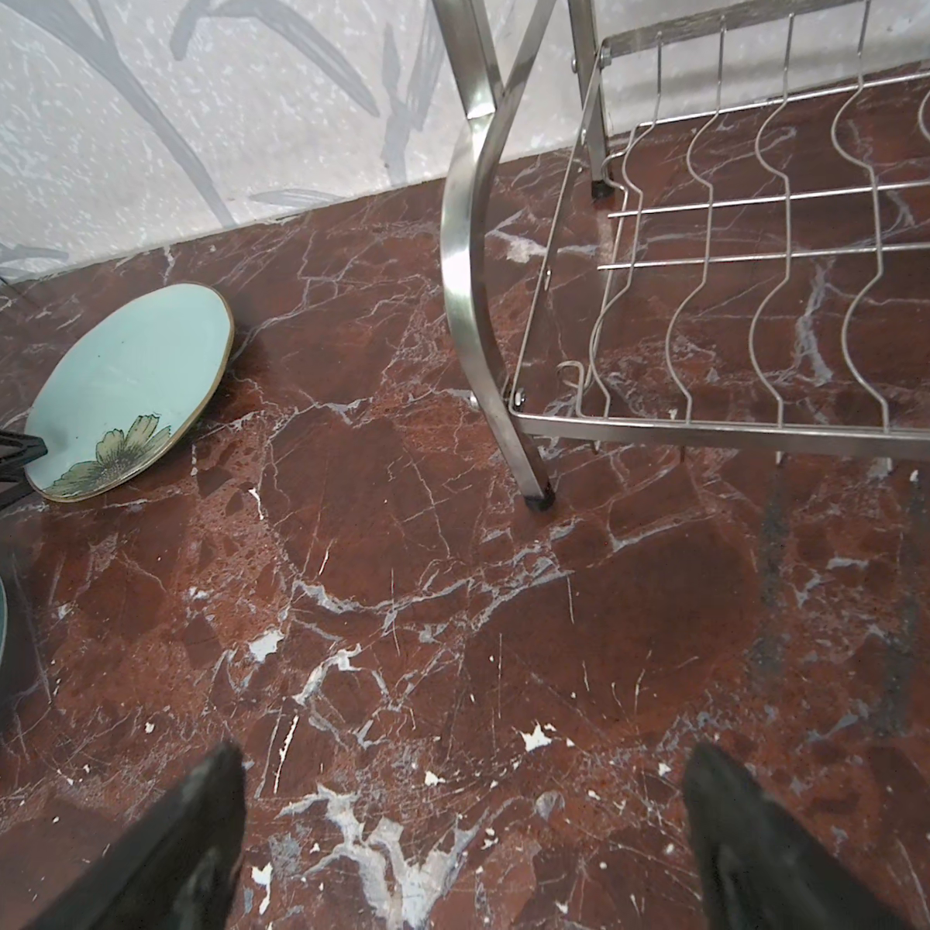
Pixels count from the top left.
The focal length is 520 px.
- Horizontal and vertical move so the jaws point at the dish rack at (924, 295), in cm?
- Go 23.8 centimetres to the right and 4.3 centimetres up.
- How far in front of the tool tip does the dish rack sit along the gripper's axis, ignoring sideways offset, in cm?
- Approximately 20.7 centimetres.
